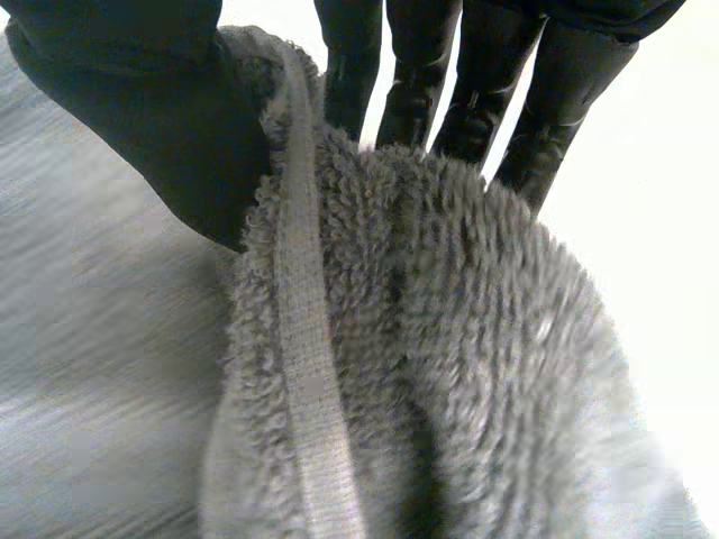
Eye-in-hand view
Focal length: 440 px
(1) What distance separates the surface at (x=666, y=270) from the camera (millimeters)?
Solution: 582 millimeters.
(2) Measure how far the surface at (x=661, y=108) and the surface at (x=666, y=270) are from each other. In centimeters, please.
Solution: 22.8 centimeters.
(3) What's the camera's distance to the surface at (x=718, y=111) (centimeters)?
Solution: 56.0 centimeters.
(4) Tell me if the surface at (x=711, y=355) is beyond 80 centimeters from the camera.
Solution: No.
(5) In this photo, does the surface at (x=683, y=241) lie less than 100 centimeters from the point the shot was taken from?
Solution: Yes.
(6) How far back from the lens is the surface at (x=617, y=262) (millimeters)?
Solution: 561 millimeters.
